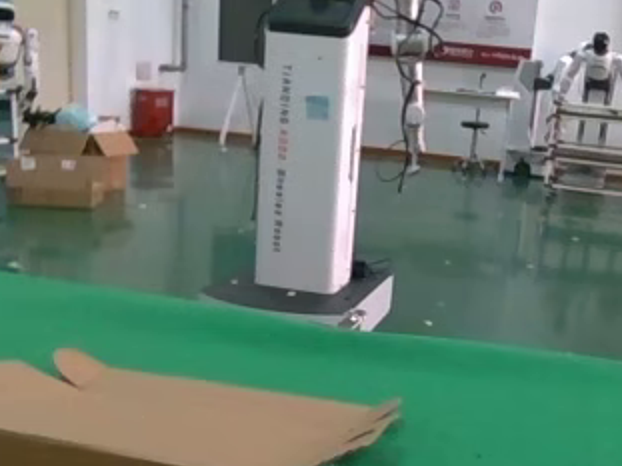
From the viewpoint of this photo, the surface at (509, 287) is 376.2 cm away.
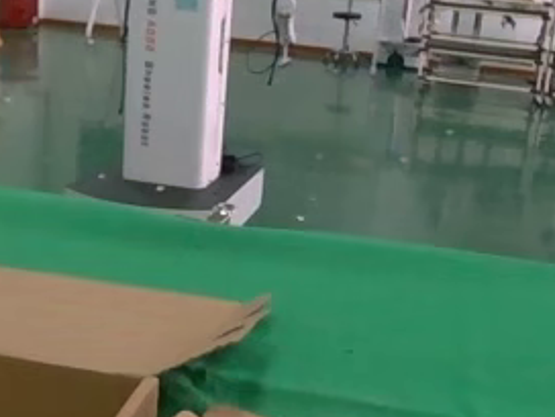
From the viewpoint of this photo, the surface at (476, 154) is 446.6 cm away.
